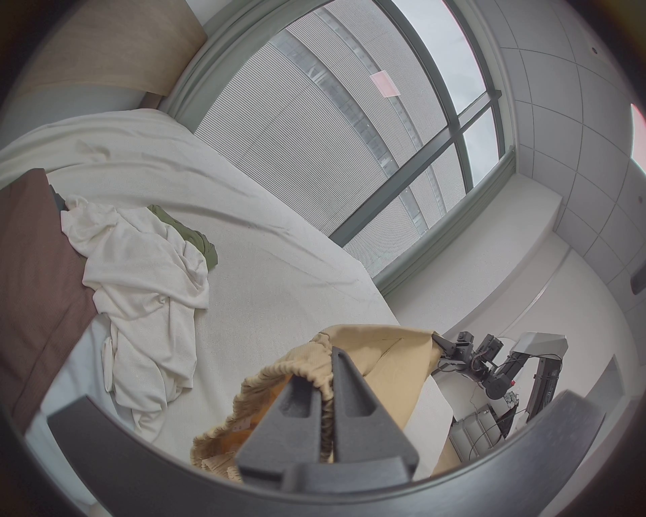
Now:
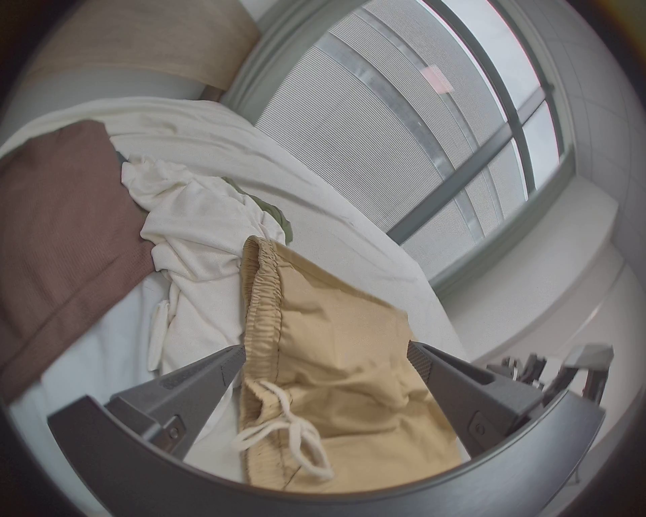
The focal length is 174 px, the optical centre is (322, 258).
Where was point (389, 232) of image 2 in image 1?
[332, 234]
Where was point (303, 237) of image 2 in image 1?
[230, 257]
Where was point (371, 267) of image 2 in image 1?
[304, 276]
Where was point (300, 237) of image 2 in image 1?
[226, 258]
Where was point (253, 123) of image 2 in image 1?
[192, 130]
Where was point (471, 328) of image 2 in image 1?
[418, 318]
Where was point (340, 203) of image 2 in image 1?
[278, 213]
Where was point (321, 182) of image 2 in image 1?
[260, 191]
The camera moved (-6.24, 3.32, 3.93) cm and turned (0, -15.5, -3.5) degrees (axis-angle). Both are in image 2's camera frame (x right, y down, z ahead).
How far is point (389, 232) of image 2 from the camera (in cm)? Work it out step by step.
In image 1: (332, 234)
Lens distortion: small
Corrected for the turn = (332, 234) rotated by (0, 15.5, 3.5) degrees = (383, 235)
Shift in x = 383 - 389 = -6 px, too small to triangulate
Estimated depth ≈ 146.0 cm
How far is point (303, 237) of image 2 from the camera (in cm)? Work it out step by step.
In image 1: (230, 257)
Lens distortion: too large to triangulate
Estimated depth ≈ 37.8 cm
